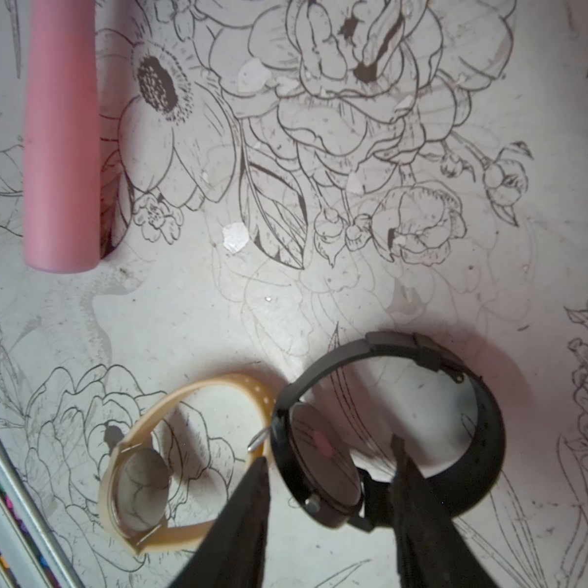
For alignment with the black watch, how much vertical motion in the tool frame does the gripper need (cm)?
1.0 centimetres down

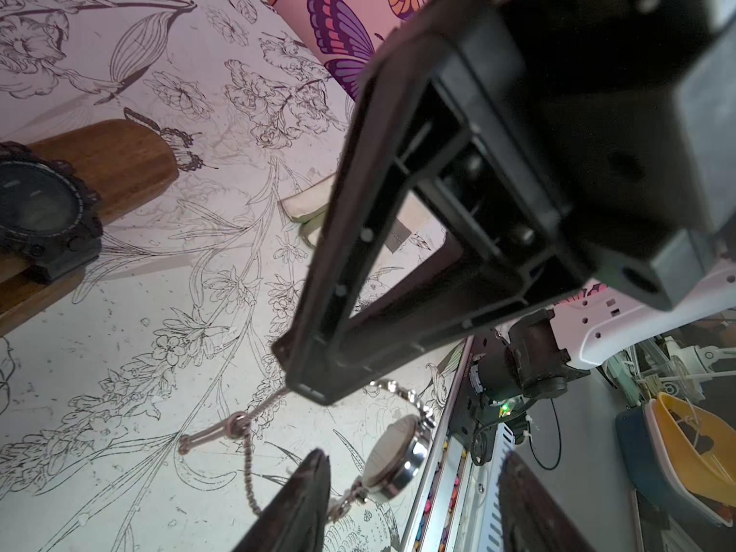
For alignment with the black watch, how much vertical motion in the tool frame does the gripper need (cm)?
4.2 centimetres up

